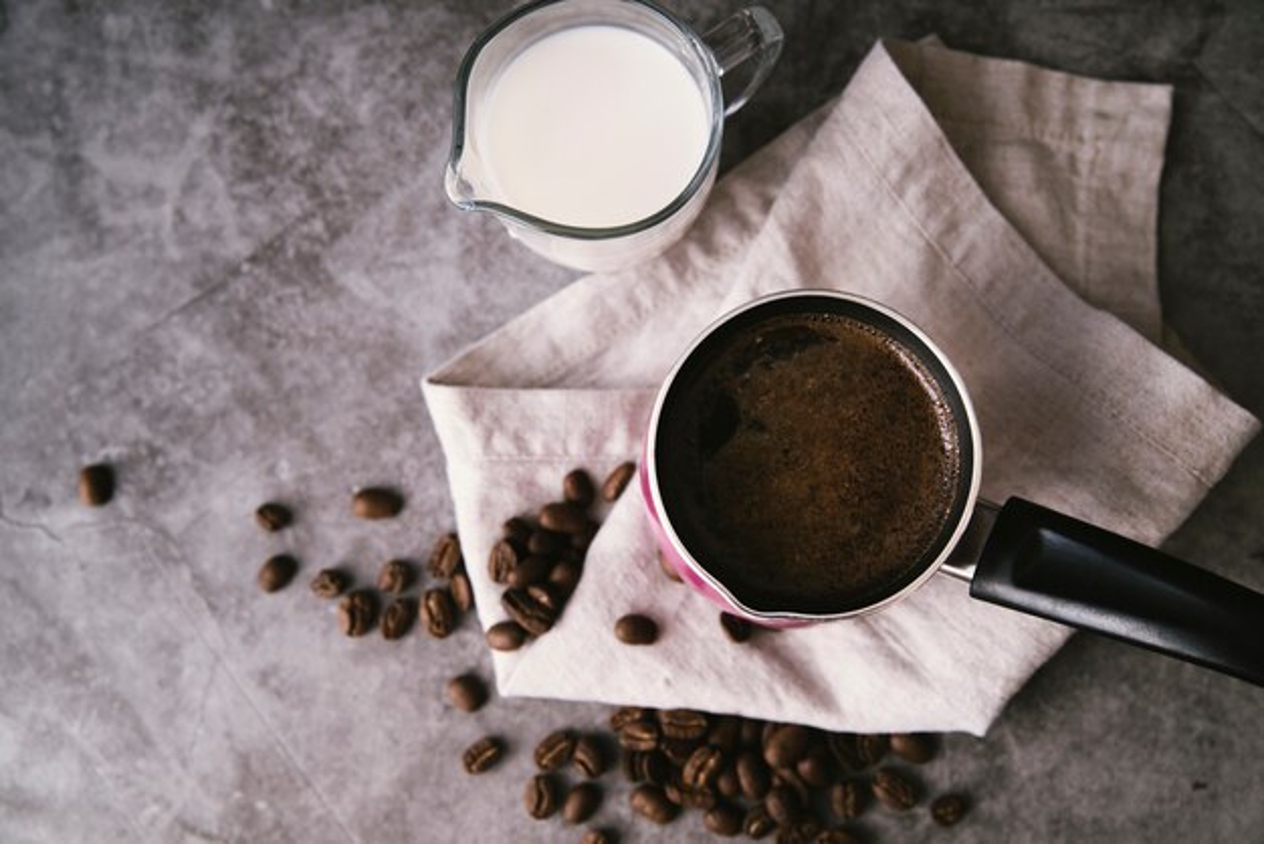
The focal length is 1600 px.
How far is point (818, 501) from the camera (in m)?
0.444
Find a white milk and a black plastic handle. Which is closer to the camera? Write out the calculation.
White milk: pixel (594, 128), depth ≈ 47.0 cm
Black plastic handle: pixel (1119, 590), depth ≈ 39.4 cm
Compare the depths: 39.4 < 47.0
Closer: black plastic handle
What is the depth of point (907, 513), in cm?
44.3
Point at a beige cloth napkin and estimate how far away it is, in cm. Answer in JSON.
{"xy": [933, 249], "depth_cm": 49.8}
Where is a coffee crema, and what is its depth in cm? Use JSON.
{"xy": [812, 463], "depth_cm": 44.4}
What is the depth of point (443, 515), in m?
0.536
